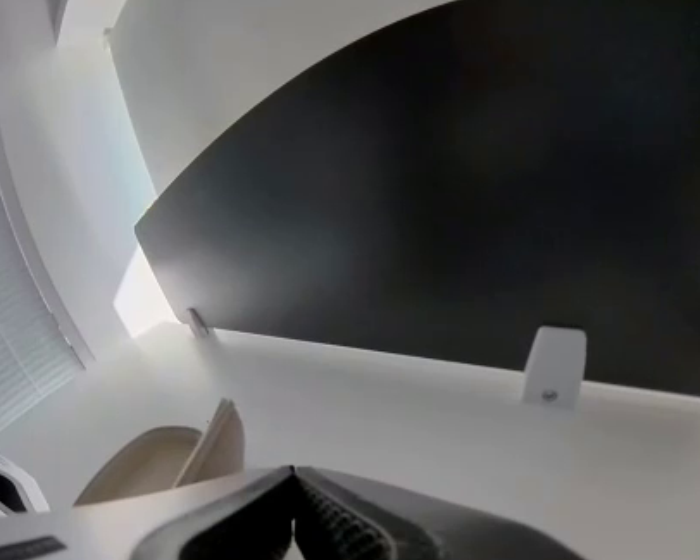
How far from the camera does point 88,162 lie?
1.660 ft

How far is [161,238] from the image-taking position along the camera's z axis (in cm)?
37.7

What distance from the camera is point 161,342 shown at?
490 millimetres

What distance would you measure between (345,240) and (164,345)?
49.2 centimetres

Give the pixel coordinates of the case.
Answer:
(168, 457)

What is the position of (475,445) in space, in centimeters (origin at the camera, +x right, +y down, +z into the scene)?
(8.9, 10.6, 14.9)

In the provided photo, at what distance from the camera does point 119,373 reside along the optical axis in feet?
1.261

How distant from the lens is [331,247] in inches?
8.87

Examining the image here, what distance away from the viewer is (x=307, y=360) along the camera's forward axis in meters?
0.294

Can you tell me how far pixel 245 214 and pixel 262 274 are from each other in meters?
0.070

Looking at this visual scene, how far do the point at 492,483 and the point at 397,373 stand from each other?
12.9 cm

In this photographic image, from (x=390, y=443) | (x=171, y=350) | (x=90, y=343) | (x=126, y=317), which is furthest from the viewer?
(x=126, y=317)

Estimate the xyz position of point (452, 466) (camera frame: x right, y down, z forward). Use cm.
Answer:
(7.2, 11.4, 13.9)

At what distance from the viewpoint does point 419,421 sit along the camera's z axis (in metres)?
0.181

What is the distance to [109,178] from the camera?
55.6cm

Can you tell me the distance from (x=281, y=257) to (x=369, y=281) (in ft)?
0.316

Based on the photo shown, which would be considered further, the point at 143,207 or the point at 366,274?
the point at 143,207

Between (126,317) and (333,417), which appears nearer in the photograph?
(333,417)
